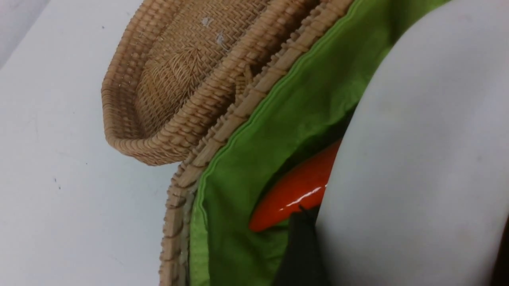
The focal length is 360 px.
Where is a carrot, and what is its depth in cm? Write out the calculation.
Position in the image: (297, 191)
Endpoints: (287, 173), (310, 208)
Size in the image = √((310 − 287)² + (208 − 173)²) = 42 px
Physical size ≈ 2.5 cm
Distance from the camera = focal length × physical size / size in the image = 360 × 2.5 / 42 = 21.4 cm
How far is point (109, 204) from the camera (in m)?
0.39
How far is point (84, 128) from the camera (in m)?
0.41
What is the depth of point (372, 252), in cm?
8.3
